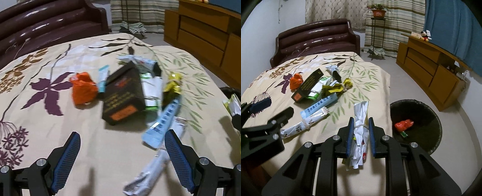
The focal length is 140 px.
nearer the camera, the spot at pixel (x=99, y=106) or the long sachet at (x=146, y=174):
long sachet at (x=146, y=174)
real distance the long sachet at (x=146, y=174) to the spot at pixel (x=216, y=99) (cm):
16.9
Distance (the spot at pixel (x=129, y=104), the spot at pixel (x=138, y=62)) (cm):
12.6
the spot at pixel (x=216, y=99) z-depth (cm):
19.3
